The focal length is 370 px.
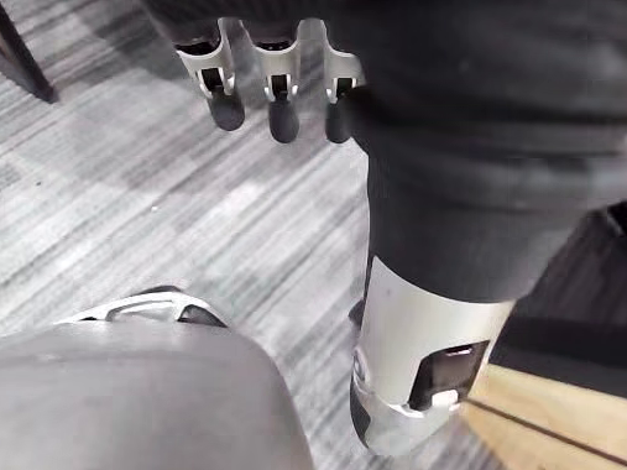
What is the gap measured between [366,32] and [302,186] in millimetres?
669

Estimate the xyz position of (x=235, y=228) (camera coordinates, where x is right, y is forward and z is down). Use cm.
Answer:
(-13.9, 67.2, -1.3)

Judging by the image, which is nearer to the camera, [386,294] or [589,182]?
[589,182]

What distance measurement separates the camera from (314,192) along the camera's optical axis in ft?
2.397

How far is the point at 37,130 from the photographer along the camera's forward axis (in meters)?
0.611

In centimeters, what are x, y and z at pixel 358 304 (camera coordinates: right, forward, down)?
(8.4, 70.2, 13.1)

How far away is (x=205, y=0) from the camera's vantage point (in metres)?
0.086

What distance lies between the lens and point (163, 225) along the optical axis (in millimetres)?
639

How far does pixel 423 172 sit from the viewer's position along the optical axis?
6.6cm

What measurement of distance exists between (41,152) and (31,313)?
9.93 inches

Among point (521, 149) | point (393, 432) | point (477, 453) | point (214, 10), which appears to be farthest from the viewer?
point (477, 453)

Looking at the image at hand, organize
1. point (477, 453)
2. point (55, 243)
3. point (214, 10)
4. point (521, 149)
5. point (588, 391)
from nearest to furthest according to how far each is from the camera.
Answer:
point (521, 149) → point (214, 10) → point (588, 391) → point (55, 243) → point (477, 453)

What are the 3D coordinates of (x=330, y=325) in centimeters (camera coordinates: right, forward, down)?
(3.2, 69.0, 16.7)

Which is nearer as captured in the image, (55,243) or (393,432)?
(393,432)

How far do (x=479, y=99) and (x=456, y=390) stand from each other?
7.7 cm

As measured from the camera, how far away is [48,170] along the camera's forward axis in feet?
1.987

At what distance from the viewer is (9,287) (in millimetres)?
565

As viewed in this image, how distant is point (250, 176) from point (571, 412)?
0.572 metres

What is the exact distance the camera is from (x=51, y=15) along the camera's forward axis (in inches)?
25.28

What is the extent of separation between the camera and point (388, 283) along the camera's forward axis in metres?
0.088

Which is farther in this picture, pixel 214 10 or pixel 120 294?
pixel 120 294

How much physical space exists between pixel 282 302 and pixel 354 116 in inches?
24.33

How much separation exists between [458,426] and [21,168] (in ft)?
2.923
